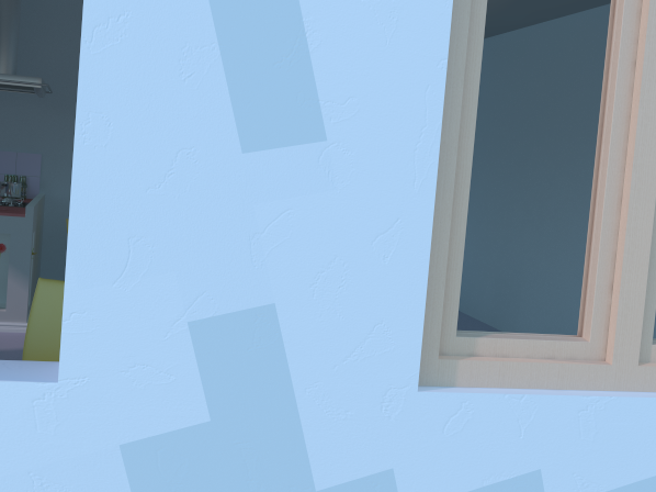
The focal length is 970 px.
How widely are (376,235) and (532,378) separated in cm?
53

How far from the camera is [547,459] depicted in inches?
87.6

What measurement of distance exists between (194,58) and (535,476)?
120 centimetres

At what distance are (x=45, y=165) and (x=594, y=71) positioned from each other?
4.40 meters

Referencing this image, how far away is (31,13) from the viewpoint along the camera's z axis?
25.9ft

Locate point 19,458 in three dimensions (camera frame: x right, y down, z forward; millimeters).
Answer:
(-611, 420, 1937)

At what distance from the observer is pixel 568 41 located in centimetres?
720

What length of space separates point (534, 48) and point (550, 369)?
5.90 meters

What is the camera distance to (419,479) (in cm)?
215

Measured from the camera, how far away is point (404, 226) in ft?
6.85

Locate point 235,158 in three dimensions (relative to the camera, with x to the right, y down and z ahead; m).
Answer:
(-0.19, -0.18, 1.99)

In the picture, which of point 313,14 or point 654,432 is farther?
point 654,432

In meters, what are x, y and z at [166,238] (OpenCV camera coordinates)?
(-0.33, -0.01, 1.97)

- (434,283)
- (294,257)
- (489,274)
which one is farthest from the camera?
(489,274)

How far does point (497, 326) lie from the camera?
805 centimetres

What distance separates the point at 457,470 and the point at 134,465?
2.33 feet

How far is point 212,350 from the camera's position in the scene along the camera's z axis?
201 centimetres

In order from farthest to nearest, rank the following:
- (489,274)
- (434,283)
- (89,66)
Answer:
(489,274), (434,283), (89,66)

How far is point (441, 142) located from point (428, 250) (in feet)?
0.81

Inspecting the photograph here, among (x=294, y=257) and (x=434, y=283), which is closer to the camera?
(x=294, y=257)

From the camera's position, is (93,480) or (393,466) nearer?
(93,480)

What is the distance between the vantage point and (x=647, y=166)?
2.28m

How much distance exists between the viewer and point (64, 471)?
1960 mm
